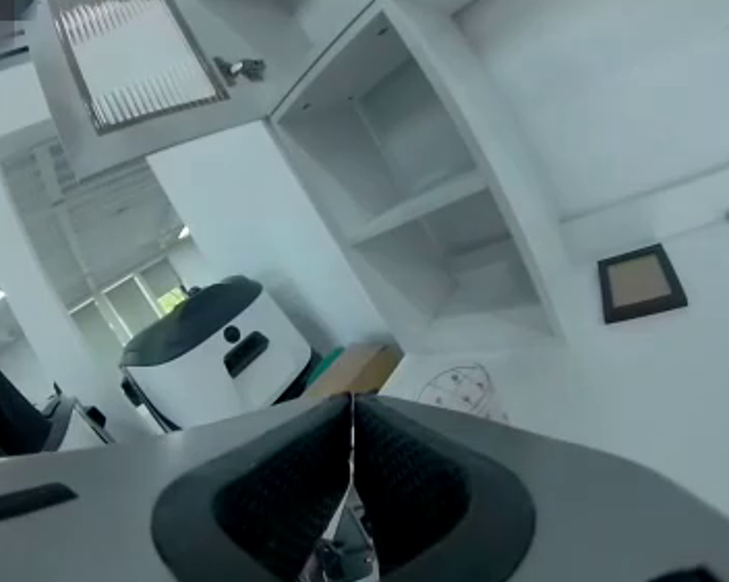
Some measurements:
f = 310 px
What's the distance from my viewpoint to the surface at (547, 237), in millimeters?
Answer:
420 millimeters.
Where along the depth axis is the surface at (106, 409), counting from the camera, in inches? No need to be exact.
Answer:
45 inches.
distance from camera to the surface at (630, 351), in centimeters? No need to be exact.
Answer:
31 centimeters.
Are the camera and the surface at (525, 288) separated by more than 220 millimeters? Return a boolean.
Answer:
True
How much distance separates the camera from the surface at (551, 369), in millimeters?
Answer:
372 millimeters.
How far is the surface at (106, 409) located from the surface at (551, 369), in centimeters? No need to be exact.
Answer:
164 centimeters.
